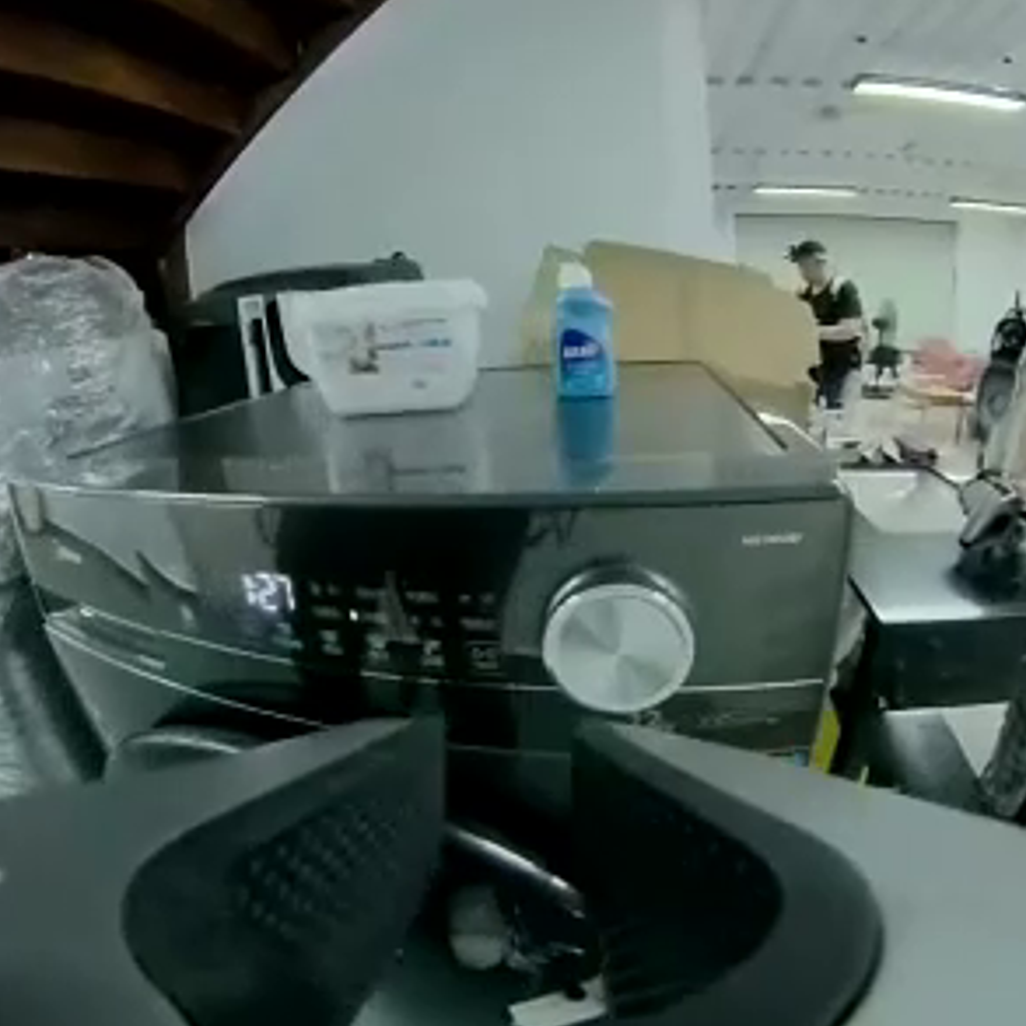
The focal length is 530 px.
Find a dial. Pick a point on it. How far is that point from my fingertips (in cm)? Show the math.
Where the fingertips would meet: pixel (485, 717), depth ≈ 10.7 cm
Dial: pixel (614, 639), depth ≈ 20.8 cm
Ahead = object depth - fingertip depth = 20.8 - 10.7 = 10.1 cm
Right of the fingertips ≈ 4.7 cm
Down from the fingertips ≈ 1.6 cm
Distance = sqrt(ahead^2 + right^2 + down^2) = sqrt(10.1^2 + 4.7^2 + 1.6^2) = 11.3 cm
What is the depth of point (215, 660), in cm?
28.3
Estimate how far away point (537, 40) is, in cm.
136.2
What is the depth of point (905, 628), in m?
0.56
